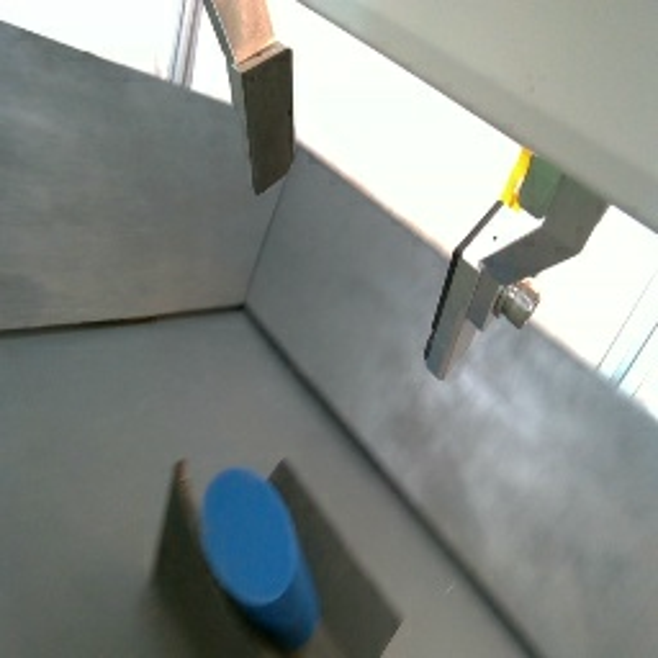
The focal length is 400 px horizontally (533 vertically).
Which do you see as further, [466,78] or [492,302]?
[492,302]

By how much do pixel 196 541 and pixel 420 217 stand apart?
485 millimetres

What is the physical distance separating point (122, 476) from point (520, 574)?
0.331 m

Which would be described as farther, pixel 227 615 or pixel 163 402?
pixel 163 402

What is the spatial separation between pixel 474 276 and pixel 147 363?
348 mm

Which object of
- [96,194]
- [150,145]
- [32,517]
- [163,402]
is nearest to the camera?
[32,517]

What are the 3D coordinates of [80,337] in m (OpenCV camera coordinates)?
(-0.223, 0.004, 0.370)

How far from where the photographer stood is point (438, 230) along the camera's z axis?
586 mm

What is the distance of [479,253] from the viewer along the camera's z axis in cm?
10.8

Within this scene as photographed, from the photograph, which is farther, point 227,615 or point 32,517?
point 32,517

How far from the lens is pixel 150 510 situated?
0.282 m

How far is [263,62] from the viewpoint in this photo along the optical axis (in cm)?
13.0

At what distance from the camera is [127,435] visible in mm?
318

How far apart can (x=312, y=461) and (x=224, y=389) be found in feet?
0.338

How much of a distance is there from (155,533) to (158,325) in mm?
202

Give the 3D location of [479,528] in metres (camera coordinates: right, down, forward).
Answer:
(0.144, 0.134, 0.364)

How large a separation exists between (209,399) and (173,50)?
2.546ft

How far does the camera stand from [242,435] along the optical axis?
36.9 centimetres

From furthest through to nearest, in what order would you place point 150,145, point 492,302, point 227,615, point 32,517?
point 150,145 > point 32,517 > point 227,615 > point 492,302

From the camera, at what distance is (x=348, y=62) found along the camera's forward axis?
635 mm

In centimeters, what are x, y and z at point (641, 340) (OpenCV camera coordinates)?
(34.1, 0.7, 42.5)

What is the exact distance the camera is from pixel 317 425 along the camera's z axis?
0.424 m

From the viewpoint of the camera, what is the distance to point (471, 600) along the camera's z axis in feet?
1.125
